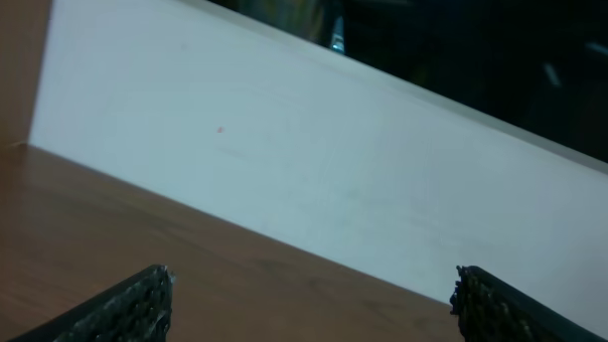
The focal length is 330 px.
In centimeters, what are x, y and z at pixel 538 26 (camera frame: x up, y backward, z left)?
(27.2, -59.6, -44.1)

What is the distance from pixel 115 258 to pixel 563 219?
0.778 m

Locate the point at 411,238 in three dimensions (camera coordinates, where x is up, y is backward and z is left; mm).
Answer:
(-135, -644, -213)

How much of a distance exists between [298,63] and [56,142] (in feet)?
1.640

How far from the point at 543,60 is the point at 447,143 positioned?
9.90 inches

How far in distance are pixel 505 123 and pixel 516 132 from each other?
27 mm

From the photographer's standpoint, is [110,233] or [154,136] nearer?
[110,233]

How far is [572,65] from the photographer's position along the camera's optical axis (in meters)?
0.608

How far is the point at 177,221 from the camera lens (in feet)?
1.920

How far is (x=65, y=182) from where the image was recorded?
1.872 ft

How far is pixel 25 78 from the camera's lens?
0.596 metres

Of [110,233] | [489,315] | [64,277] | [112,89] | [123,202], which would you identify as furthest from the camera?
[112,89]

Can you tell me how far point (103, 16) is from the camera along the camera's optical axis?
59.2 cm

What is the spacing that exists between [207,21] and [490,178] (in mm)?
594

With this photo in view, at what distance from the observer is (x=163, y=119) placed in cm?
62.6

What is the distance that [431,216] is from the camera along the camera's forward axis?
2.071 feet

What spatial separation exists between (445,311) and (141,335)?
68.6cm

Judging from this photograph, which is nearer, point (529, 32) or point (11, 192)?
point (11, 192)

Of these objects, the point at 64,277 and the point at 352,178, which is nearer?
the point at 64,277

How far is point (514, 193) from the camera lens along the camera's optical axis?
2.002 feet

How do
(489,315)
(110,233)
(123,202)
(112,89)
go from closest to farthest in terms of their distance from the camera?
(489,315) < (110,233) < (123,202) < (112,89)

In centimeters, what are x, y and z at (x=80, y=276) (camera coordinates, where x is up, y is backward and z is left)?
(-12.6, -39.5, 26.7)

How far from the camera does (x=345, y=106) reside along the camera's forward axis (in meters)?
0.596
